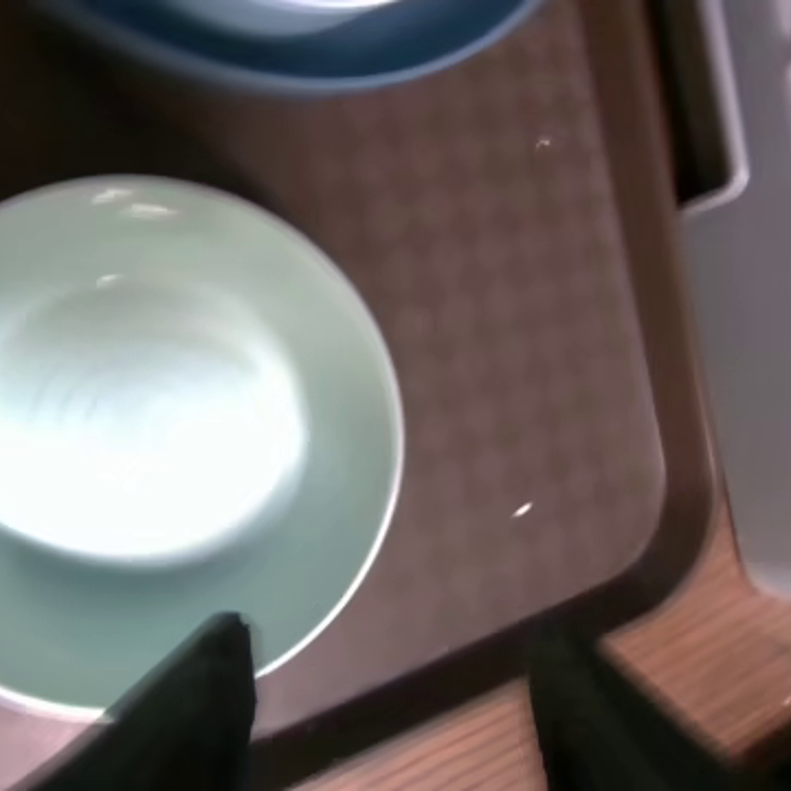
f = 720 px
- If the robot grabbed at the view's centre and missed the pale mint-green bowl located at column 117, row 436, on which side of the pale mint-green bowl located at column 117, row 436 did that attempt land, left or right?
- right
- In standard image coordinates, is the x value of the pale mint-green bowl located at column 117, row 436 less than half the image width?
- yes
